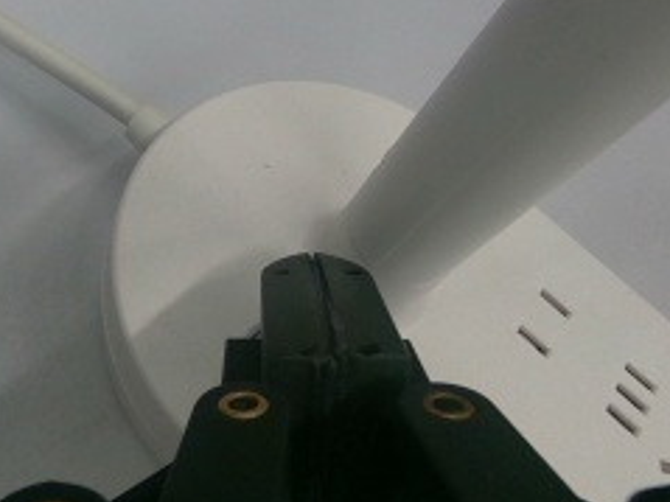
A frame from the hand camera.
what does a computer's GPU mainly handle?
Graphics and parallel computation
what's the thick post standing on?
The post is standing on a round white base.
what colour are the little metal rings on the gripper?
Gold
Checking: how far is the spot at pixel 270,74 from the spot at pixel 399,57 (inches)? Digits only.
2.0
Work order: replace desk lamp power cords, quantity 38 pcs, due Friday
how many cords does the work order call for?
The work order calls for 38 pcs.
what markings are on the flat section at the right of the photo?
It has short, dark, narrow slots in it.
